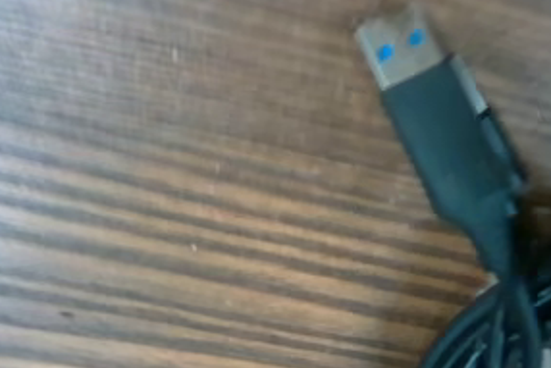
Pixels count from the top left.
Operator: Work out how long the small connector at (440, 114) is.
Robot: 2.1 in
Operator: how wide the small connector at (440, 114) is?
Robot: 0.7 in
